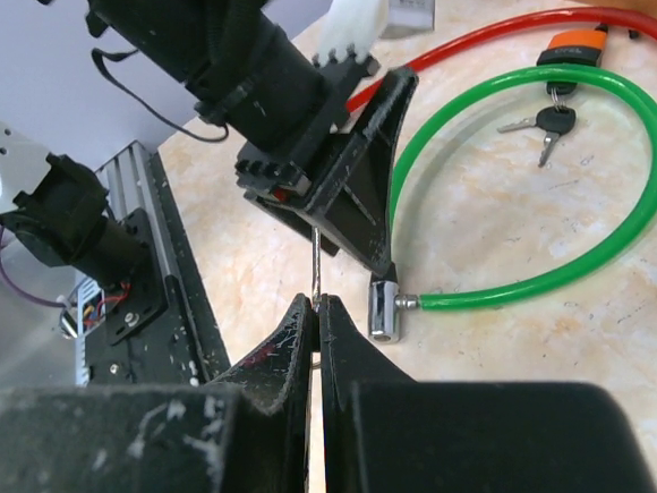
1. Is the spot at pixel 117,422 or the spot at pixel 508,305 the nearer one?
The spot at pixel 117,422.
2. So is the spot at pixel 565,153 further from the camera than 0.2 m, would you say? Yes or no?
Yes.
3. Who's farther from the camera here, the spot at pixel 605,251 or the spot at pixel 163,22?
The spot at pixel 605,251.
4. Range to the spot at pixel 442,337 in m?
About 0.294 m.
5. Please compute the straight-line distance between the spot at pixel 565,153 and the spot at pixel 508,305. I need it in m.
About 0.132 m.
6. Need depth of the spot at pixel 563,229 from the camera. I need it in m.
About 0.296 m.
